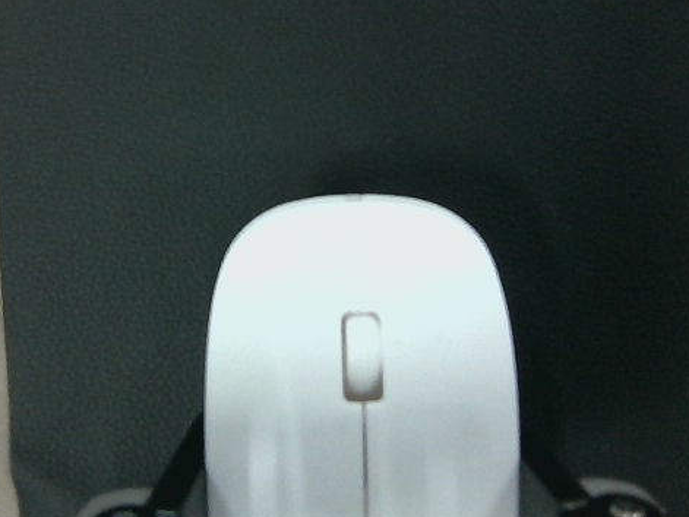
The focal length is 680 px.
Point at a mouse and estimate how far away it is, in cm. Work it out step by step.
Position in the image: (362, 413)
Opposite edges: (205, 369), (515, 369)
Apparent size = 515 - 205 = 310 px
True size ~ 5.8 cm
Depth = focal length * true size / apparent size = 680 * 5.8 / 310 = 12.7 cm
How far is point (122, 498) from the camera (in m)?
0.158
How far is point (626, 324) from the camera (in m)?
0.156
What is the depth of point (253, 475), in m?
0.126
